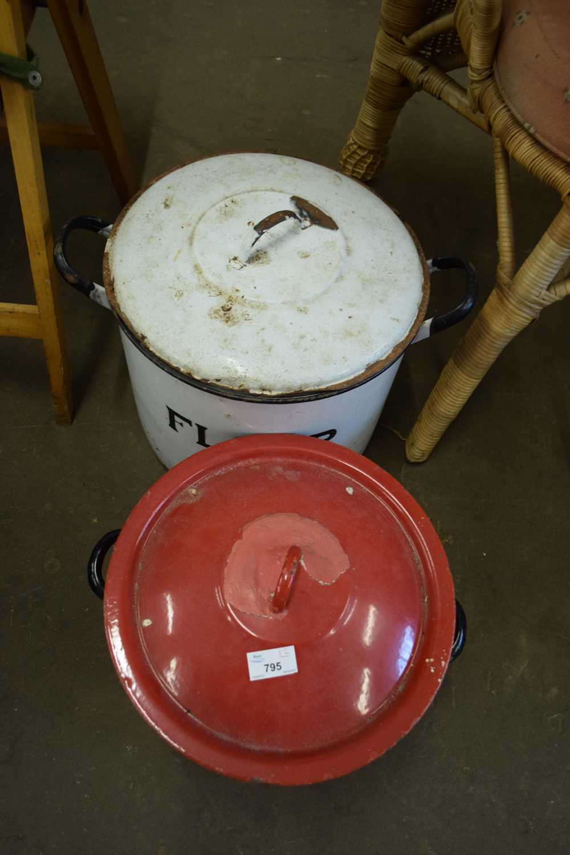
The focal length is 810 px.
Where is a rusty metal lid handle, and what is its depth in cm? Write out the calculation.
Pixel: (301, 218)
Opposite edges: (253, 227), (327, 214)
Apparent span = √((327 − 253)² + (227 − 214)²) = 75 px
Real span ≈ 8.2 cm
Depth = focal length × real span ÷ apparent span = 810 × 8.2 ÷ 75 = 88.6 cm
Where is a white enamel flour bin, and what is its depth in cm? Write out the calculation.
Pixel: (263, 301)
Opposite edges: (64, 277), (467, 311)
Apparent span = √((467 − 64)² + (311 − 277)²) = 404 px
Real span ≈ 42.9 cm
Depth = focal length × real span ÷ apparent span = 810 × 42.9 ÷ 404 = 86.0 cm
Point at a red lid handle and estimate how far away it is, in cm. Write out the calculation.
Pixel: (286, 579)
Opposite edges: (276, 610), (296, 546)
Apparent span = √((296 − 276)² + (610 − 546)²) = 67 px
Real span ≈ 5.9 cm
Depth = focal length × real span ÷ apparent span = 810 × 5.9 ÷ 67 = 71.3 cm
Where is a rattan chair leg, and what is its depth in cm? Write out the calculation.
Pixel: (377, 110)
Opposite edges: (359, 179), (395, 40)
Apparent span = √((395 − 359)² + (179 − 40)²) = 144 px
Real span ≈ 22.7 cm
Depth = focal length × real span ÷ apparent span = 810 × 22.7 ÷ 144 = 127.7 cm
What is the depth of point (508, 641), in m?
1.035
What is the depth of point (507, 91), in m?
0.882
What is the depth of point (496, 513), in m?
1.125
